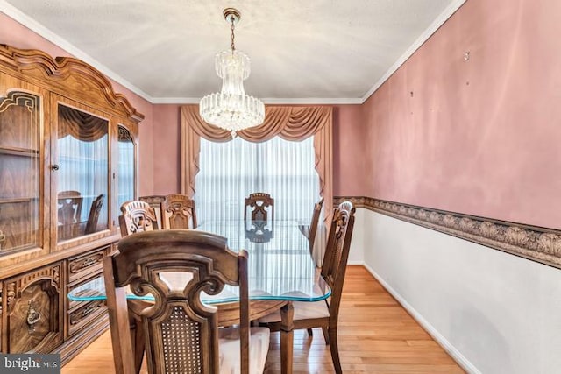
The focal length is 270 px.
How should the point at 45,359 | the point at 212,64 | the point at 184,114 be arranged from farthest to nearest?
the point at 184,114
the point at 212,64
the point at 45,359

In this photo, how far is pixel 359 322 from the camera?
7.76 feet

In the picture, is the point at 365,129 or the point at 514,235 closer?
the point at 514,235

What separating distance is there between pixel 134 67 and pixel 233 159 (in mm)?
1612

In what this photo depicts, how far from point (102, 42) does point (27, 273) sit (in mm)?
1946

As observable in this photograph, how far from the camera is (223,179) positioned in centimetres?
393

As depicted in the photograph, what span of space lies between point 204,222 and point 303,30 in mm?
2670

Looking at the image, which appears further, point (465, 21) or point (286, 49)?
point (286, 49)

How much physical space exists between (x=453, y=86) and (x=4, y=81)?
275 cm

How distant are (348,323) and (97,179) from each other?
96.9 inches

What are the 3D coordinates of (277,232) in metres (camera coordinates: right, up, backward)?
(-0.03, -0.44, -2.62)

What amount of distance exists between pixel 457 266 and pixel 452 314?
35cm

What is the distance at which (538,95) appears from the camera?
49.7 inches

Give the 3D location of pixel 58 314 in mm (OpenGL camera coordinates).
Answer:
(-1510, -870, -1857)

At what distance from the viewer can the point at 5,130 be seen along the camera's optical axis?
158 centimetres

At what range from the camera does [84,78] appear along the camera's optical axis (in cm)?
205

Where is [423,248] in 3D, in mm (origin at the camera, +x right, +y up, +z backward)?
(1204, -515, -2295)

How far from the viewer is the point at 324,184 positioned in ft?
12.7

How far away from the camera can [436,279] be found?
210 cm

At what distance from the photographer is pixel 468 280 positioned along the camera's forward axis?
5.70 feet

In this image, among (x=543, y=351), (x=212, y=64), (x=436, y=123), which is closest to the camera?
(x=543, y=351)

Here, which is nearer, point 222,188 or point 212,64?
point 212,64

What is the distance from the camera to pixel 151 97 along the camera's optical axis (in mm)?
3895
